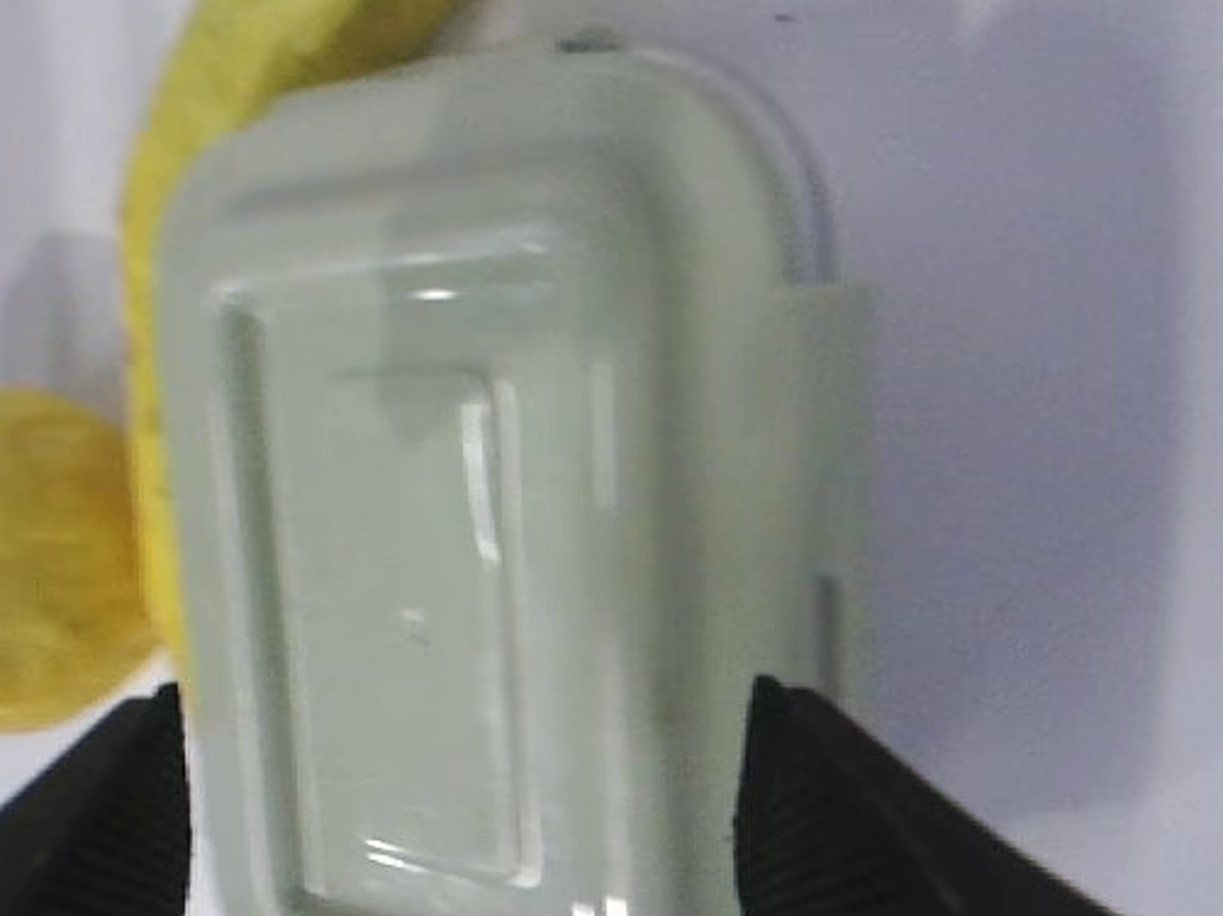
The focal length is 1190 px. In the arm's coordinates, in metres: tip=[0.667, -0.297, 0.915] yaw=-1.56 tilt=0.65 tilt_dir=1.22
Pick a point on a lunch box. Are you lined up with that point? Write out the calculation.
Lunch box: pixel (500, 610)
Going straight down, the gripper lands at: (630, 660)
Gap right in the picture ≈ -0.020 m
Gap up in the picture ≈ 0.004 m
Picture right, in the arm's axes = (cos(yaw), sin(yaw)) = (cos(-1.56), sin(-1.56)) = (0.011, -1.000)
Picture up, in the arm's axes = (-sin(yaw), cos(yaw)) = (1.000, 0.011)
Move = gap right × picture right + gap up × picture up = -0.020 × (0.011, -1.000) + 0.004 × (1.000, 0.011) = (0.004, 0.020) m
New position = tip + move = (0.667, -0.297) + (0.004, 0.020) = (0.671, -0.277) m
Length of the move = √(0.004² + 0.020²) = 0.02040 m
Lined up (within 0.02 m)? 0.02040 ≥ 0.02, so no
